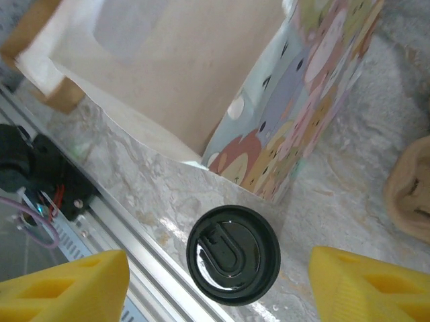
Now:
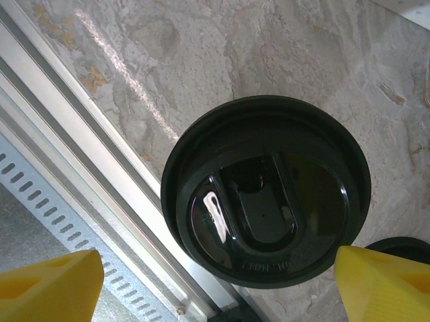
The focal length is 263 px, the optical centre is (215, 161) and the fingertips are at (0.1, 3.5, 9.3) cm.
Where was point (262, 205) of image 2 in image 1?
[222, 247]
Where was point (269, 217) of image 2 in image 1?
[226, 253]
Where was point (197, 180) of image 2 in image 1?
[193, 242]
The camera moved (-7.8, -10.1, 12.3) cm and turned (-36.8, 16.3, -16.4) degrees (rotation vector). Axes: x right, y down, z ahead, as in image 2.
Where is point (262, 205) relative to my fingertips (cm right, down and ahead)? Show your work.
In image 1: (222, 247)
Lens distortion: small
Without the rotation = (222, 247) rotated by (36.8, -16.3, 16.4) degrees = (143, 60)
Shift in y = 60 − 205 = -145 px
Pixels from centre = 60 − 161 = -101 px
Depth = (focal length × move down − pixels from centre × move ahead) ÷ shift = (263 × (-10.1) − (-101) × 12.3) ÷ (-145) = (-2656.3 − (-1242.3)) ÷ (-145) = -1414 ÷ (-145) = 9.8 cm
Right of the camera = (x − centre x) × depth ÷ focal length = (262 − 215) × 9.8 ÷ 263 = 1.8 cm
Down from the camera = (y − centre y) × depth ÷ focal length = (205 − 161) × 9.8 ÷ 263 = 1.6 cm
From the fingertips = (right, down, depth) − fingertips = (1.8, 1.6, 9.8) − (0.1, 3.5, 9.3) = (1.7, -1.9, 0.5) cm
Is that point where the fingertips would close? maybe
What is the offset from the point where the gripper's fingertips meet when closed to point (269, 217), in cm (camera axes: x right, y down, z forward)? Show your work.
In image 1: (226, 253)
Lens distortion: small
Without the rotation = (226, 253) rotated by (36.8, -16.3, 16.4) degrees = (146, 67)
Shift in y = 67 − 217 = -150 px
Pixels from centre = 67 − 161 = -94 px
Depth = (focal length × move down − pixels from centre × move ahead) ÷ shift = (263 × (-10.1) − (-94) × 12.3) ÷ (-150) = (-2656.3 − (-1156.2)) ÷ (-150) = -1500.1 ÷ (-150) = 10.0 cm
Right of the camera = (x − centre x) × depth ÷ focal length = (269 − 215) × 10.0 ÷ 263 = 2.1 cm
Down from the camera = (y − centre y) × depth ÷ focal length = (217 − 161) × 10.0 ÷ 263 = 2.1 cm
From the fingertips = (right, down, depth) − fingertips = (2.1, 2.1, 10.0) − (0.1, 3.5, 9.3) = (2.0, -1.4, 0.7) cm
Is that point where the fingertips would close? maybe
